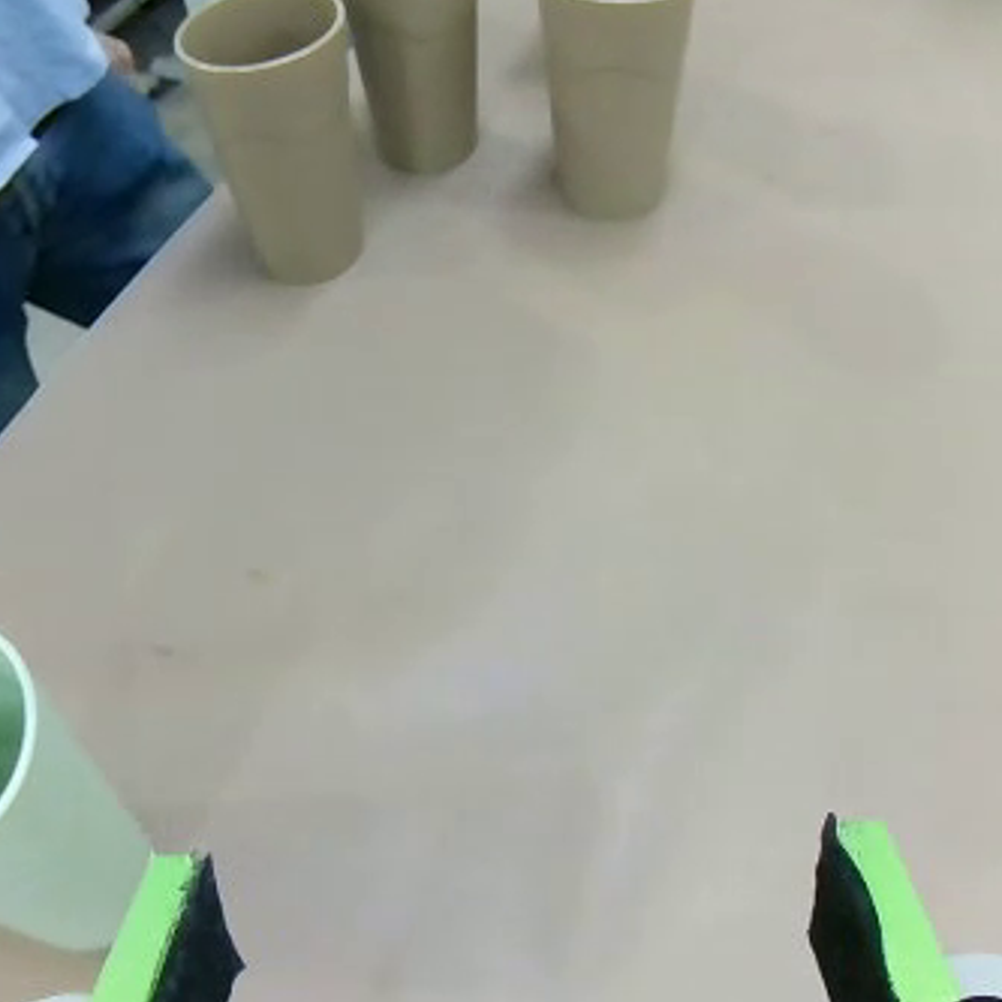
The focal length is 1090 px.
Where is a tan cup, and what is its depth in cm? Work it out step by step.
Position in the image: (296, 136)
Opposite edges: (217, 160), (350, 111)
Span in the image = √((350 - 217)² + (160 - 111)²) = 142 px
True span ≈ 7.5 cm
Depth = focal length · true span / span in the image = 1090 · 7.5 / 142 = 57.6 cm
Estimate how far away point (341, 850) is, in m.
0.45
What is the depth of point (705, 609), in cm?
49.1
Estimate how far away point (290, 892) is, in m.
0.44
